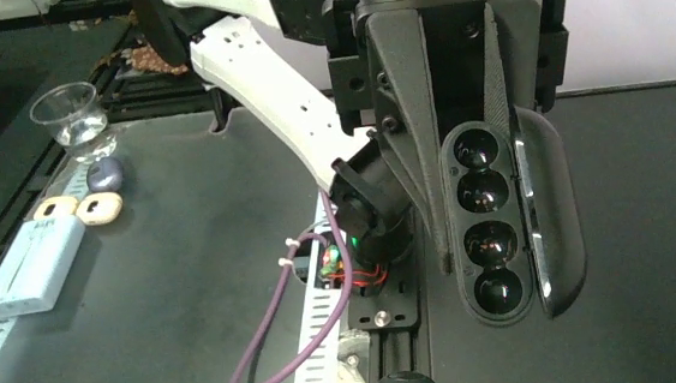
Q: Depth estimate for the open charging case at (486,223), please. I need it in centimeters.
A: 16.1
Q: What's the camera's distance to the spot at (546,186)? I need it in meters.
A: 0.148
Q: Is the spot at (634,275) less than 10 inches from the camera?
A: no
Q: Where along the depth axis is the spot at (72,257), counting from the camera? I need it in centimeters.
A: 67.6
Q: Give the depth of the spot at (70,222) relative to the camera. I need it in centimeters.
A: 68.5
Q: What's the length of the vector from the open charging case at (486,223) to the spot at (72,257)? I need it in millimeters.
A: 637
